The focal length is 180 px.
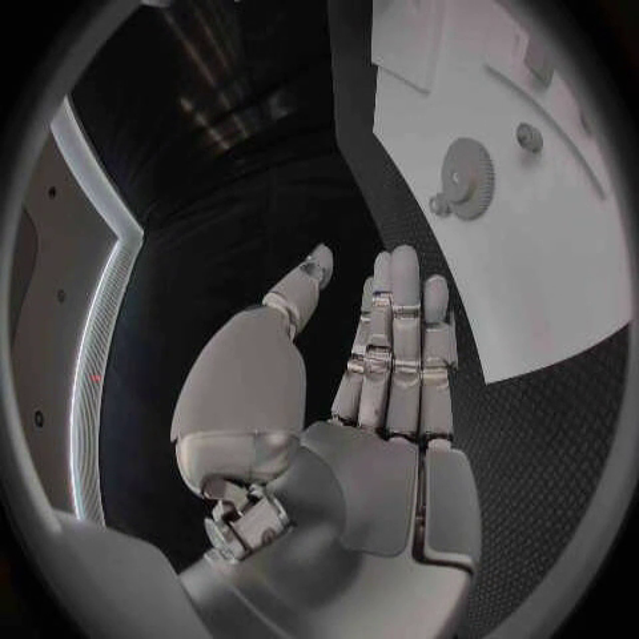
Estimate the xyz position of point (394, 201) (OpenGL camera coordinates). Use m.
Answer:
(0.131, 0.172, -0.288)

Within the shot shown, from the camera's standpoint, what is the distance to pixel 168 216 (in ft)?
4.040

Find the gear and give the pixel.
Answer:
[469,168]

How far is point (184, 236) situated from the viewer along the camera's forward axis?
1109mm

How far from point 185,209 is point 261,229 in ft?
2.950

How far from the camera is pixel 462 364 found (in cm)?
18.2

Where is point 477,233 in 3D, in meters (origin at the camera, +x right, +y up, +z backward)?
(0.143, 0.064, -0.125)

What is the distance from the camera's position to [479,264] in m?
0.130

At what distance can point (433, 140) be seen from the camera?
0.142 metres

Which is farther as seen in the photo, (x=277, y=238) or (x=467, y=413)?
(x=277, y=238)

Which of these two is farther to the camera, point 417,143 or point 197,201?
point 197,201

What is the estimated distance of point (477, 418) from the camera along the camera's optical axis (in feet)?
0.510

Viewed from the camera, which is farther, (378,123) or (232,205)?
(232,205)

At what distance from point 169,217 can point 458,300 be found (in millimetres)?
2013

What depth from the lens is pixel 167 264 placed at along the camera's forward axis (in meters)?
1.013

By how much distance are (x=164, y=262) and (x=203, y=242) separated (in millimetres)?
355

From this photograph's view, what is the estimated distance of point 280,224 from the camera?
3.546ft

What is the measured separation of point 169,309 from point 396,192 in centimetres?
122.9
